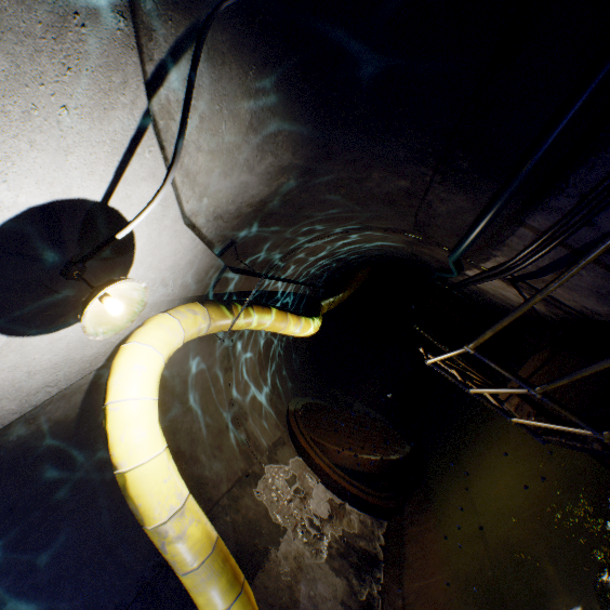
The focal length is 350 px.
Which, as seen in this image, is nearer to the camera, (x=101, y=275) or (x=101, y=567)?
(x=101, y=275)

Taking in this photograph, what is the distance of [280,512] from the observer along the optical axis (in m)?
5.19

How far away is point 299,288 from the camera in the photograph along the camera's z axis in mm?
7387

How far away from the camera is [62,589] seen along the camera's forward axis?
3.29m

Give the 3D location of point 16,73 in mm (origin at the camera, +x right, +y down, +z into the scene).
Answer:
(-1318, -1061, 1521)

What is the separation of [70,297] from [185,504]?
1907 mm

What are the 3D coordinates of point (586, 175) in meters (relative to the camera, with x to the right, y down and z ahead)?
(2.03, -0.94, 2.53)

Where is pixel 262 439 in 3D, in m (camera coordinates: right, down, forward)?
(-0.78, 2.40, 6.23)

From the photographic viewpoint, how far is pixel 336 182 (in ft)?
11.8

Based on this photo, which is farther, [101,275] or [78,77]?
[101,275]

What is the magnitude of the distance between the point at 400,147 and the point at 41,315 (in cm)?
313

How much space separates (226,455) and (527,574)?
3914 mm

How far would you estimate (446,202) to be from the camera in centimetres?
348

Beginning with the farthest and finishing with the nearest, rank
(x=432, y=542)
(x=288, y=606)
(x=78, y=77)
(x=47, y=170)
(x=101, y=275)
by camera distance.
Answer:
(x=432, y=542)
(x=288, y=606)
(x=101, y=275)
(x=47, y=170)
(x=78, y=77)

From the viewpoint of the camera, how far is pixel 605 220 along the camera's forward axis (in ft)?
8.72

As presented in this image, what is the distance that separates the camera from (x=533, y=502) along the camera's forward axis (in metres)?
4.64

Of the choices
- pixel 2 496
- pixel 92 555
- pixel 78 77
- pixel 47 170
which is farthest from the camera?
pixel 92 555

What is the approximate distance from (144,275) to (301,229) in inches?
89.3

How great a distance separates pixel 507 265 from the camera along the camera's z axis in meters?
3.75

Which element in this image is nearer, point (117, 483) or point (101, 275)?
point (101, 275)

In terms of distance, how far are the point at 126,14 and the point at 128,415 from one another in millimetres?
2666

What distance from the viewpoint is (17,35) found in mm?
1448

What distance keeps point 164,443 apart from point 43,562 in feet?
5.80
